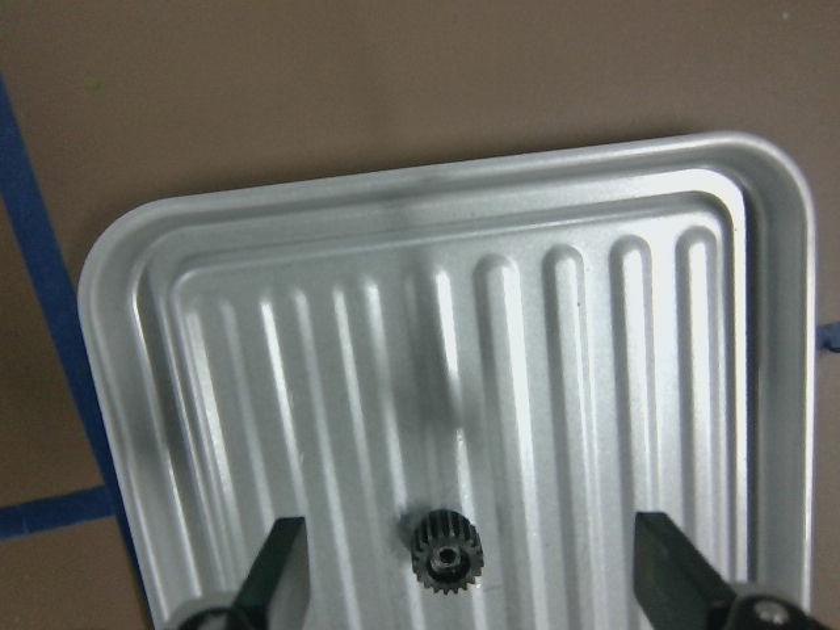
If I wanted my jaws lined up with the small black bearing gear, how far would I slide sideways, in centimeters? Estimate: 0.4 cm left.
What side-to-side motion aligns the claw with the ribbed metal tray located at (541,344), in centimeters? Maybe 2.4 cm right.
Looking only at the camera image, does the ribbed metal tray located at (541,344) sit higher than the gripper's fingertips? Yes.
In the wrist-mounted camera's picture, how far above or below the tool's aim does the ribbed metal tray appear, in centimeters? Nudge it 4.6 cm up.
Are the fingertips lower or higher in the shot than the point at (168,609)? In the shot, the fingertips appear higher than the point at (168,609).
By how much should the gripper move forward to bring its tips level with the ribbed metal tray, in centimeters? About 2.9 cm, forward only.
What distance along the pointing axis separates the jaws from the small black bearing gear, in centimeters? About 2.5 cm.
